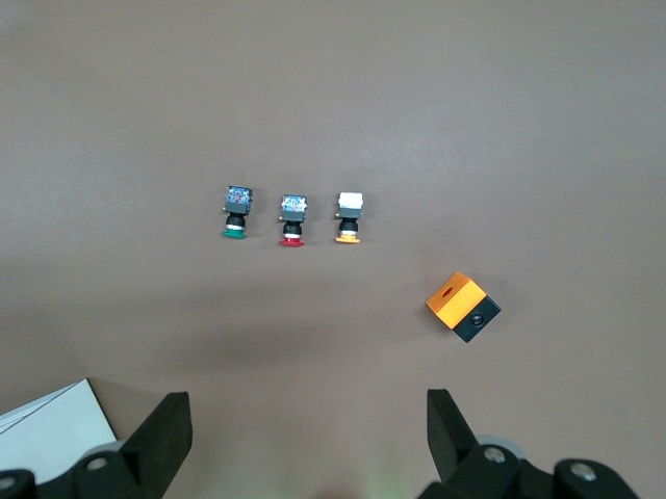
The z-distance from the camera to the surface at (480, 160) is 632 mm.
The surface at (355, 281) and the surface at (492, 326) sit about 239 mm from each other.
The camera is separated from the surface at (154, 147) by 639 mm.
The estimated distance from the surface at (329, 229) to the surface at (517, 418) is 454 mm.
